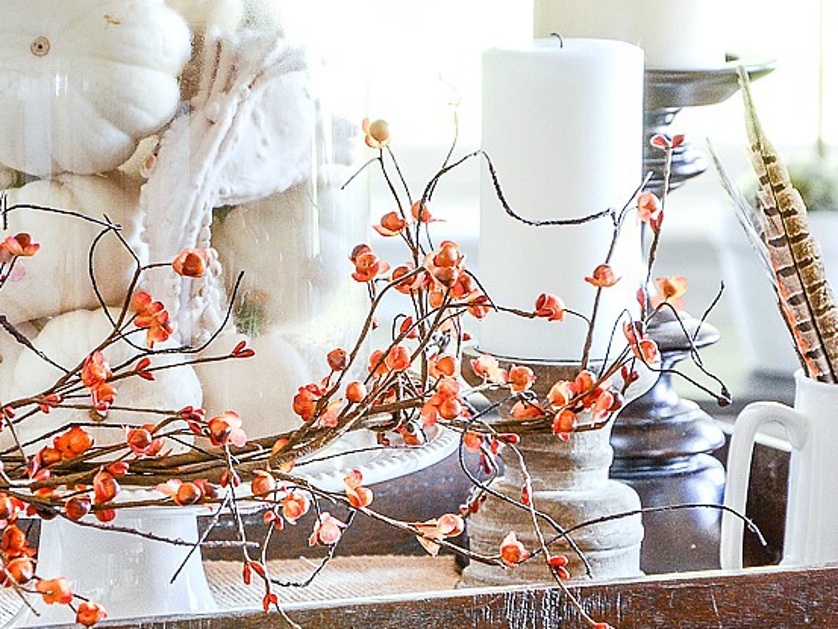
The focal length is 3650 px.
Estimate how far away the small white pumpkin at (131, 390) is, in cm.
156.1
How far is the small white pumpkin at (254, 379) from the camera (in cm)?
158.3
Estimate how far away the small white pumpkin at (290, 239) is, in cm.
162.1
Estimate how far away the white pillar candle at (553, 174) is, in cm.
162.0
